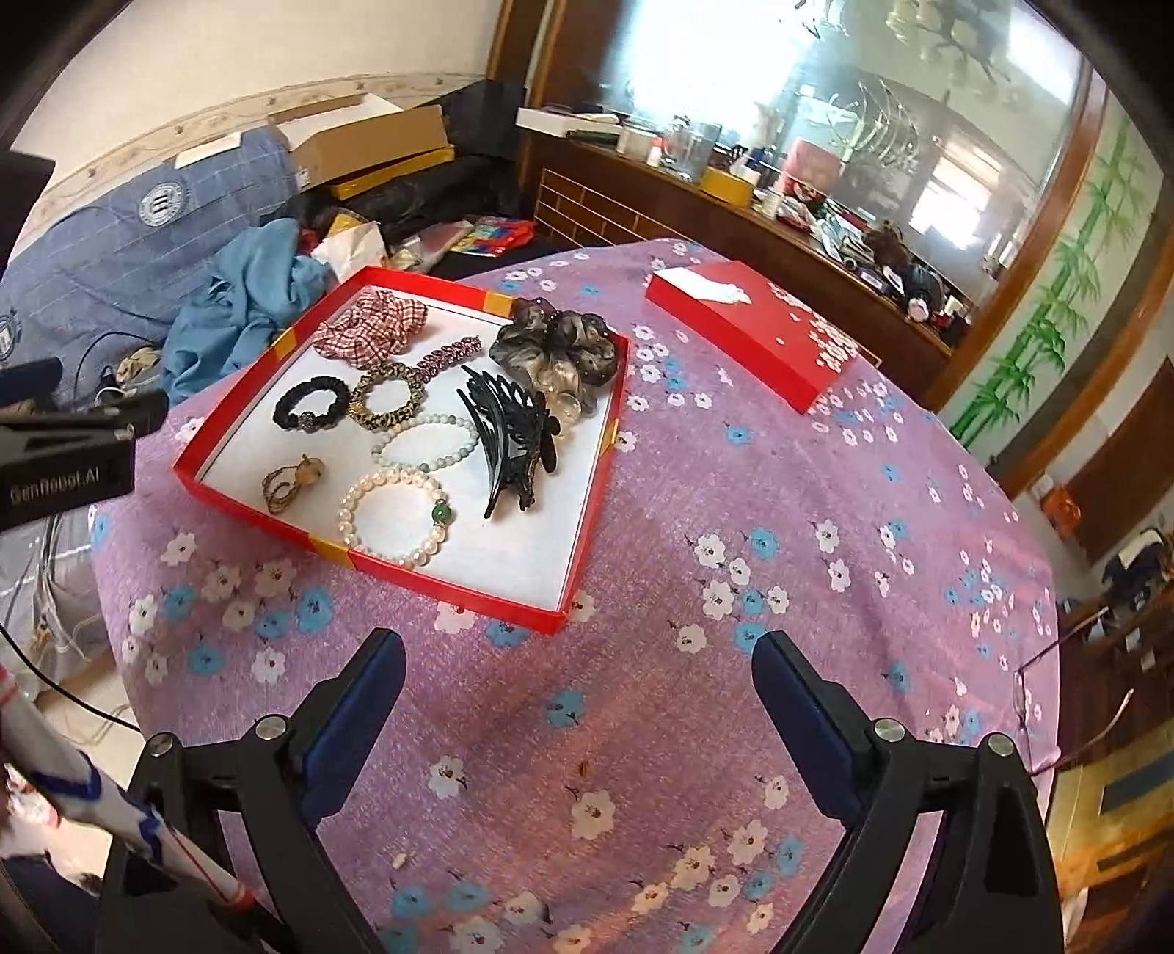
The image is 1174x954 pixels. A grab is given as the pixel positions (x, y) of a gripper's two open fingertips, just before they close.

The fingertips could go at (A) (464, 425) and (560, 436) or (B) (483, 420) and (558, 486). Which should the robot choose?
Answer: A

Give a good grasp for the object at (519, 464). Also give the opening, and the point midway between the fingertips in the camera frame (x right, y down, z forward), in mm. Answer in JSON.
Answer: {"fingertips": [[473, 450], [563, 443]], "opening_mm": 59, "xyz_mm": [-38, -38, 283]}

